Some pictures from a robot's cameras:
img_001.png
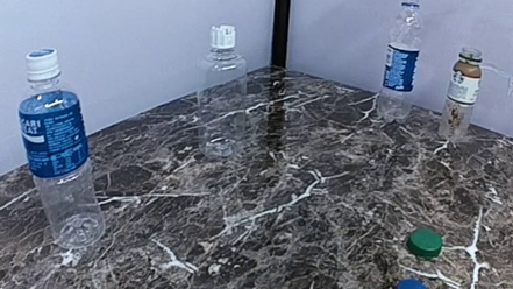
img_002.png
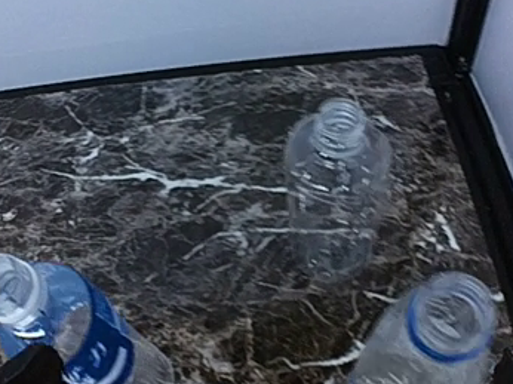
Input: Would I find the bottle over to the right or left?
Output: right
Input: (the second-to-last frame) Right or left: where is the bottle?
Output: left
